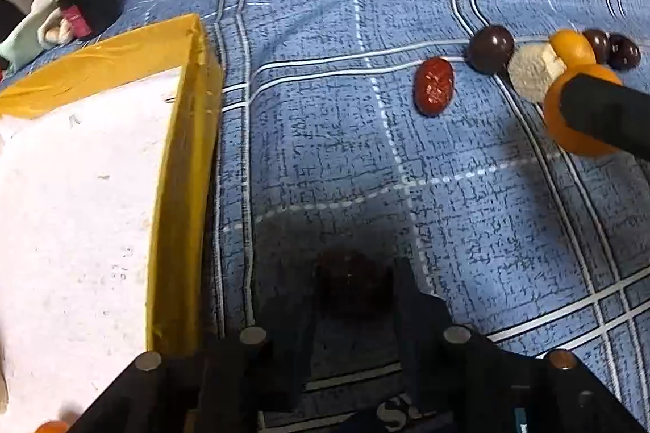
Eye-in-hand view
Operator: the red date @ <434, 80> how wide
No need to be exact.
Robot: I'd estimate 2 cm.
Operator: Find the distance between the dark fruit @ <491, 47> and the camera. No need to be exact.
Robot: The dark fruit @ <491, 47> sits about 16 cm away.
